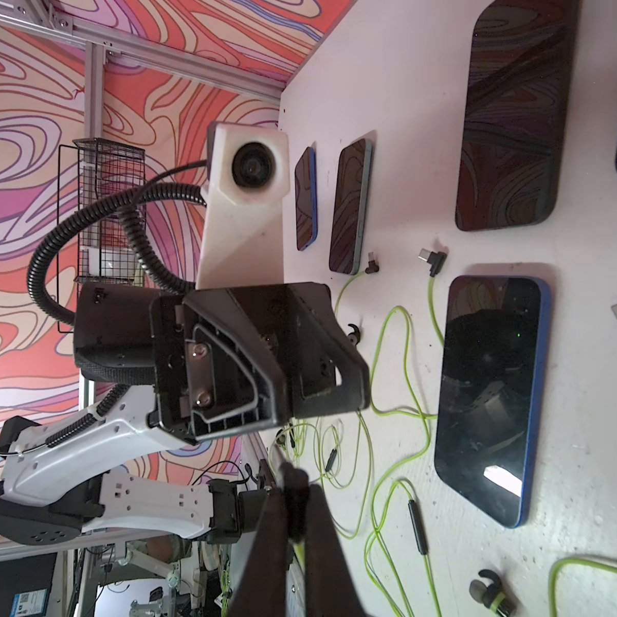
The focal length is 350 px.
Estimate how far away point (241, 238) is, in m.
0.186
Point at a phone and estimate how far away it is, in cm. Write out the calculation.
Pixel: (496, 345)
Opposite edges: (480, 508), (502, 277)
Apparent size = √((502 − 480)² + (508 − 277)²) = 232 px
True size ≈ 15.2 cm
Depth = focal length × true size ÷ apparent size = 350 × 15.2 ÷ 232 = 22.9 cm
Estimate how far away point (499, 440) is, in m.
0.231
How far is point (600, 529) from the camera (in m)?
0.180
